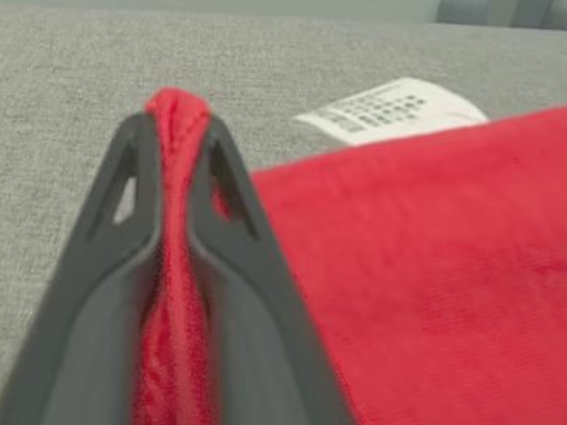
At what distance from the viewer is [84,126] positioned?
209mm

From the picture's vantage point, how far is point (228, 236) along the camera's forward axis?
8.2 cm

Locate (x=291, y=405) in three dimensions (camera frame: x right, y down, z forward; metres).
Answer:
(0.001, 0.017, 0.067)

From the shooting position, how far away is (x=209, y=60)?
0.244m

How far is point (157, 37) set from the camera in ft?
0.831

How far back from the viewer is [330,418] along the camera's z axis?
0.216 feet

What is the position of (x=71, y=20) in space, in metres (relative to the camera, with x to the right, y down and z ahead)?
(-0.083, -0.076, 0.258)

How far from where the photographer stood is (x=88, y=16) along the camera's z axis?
0.262 metres

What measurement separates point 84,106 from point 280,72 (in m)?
0.071

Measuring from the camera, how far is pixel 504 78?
255 mm

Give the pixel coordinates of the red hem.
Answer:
(173, 290)

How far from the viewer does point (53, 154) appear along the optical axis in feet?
0.647
